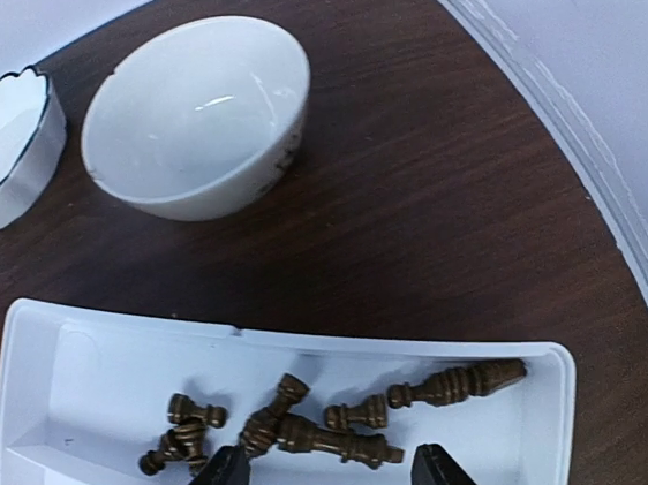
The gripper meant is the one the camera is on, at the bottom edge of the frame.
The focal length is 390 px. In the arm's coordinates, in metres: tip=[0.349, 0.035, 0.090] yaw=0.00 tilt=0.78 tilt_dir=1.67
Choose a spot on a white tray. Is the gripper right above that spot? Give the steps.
White tray: at (89, 380)
Spot straight below the gripper: (347, 440)
Error right in the image ≈ -0.142 m
Error up in the image ≈ 0.022 m
Image right, in the arm's axes = (cos(yaw), sin(yaw)) = (cos(0.00), sin(0.00)) = (1.000, 0.000)
Image up, in the arm's axes = (-sin(yaw), cos(yaw)) = (0.000, 1.000)
Move = error right × image right + error up × image up = -0.142 × (1.000, 0.000) + 0.022 × (0.000, 1.000) = (-0.142, 0.022) m
Goal = tip + move = (0.349, 0.035) + (-0.142, 0.022) = (0.207, 0.057) m
Distance to move = √((-0.142)² + 0.022²) = 0.144 m
Lined up (within 0.02 m)? 0.144 ≥ 0.02, so no
